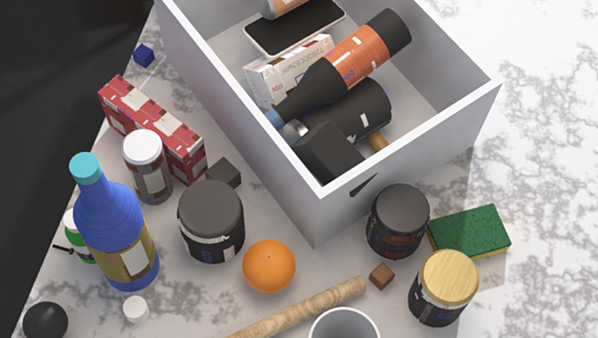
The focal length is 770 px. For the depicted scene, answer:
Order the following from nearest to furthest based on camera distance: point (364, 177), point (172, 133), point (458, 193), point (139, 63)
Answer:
point (364, 177) < point (172, 133) < point (458, 193) < point (139, 63)

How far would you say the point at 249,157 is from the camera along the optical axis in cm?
110.8

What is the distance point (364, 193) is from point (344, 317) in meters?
0.169

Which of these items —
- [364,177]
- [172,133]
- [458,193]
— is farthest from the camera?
[458,193]

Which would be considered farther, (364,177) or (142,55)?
(142,55)

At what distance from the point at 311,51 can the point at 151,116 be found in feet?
0.792

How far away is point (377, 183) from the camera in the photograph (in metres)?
1.021

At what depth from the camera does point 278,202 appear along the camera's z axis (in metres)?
1.107

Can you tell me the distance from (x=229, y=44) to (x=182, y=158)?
276mm

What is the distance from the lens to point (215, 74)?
3.382 ft

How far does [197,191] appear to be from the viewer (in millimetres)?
1003

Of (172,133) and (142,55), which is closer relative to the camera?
(172,133)

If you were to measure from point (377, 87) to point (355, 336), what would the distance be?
0.355 metres

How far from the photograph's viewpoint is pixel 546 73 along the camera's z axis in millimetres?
1229

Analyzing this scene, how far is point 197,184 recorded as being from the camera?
100.8cm

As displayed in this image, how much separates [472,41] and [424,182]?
0.275m

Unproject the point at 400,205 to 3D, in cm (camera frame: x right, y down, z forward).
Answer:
(13.2, 4.8, 100.6)

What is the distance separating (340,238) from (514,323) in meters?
0.261

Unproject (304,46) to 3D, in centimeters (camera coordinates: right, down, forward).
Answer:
(0.8, -17.5, 109.8)

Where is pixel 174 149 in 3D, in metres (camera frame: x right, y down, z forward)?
(-0.168, -0.026, 1.041)

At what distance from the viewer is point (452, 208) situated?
43.92 inches

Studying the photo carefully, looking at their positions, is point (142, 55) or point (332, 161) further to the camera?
point (142, 55)

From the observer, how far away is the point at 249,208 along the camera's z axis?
43.58 inches
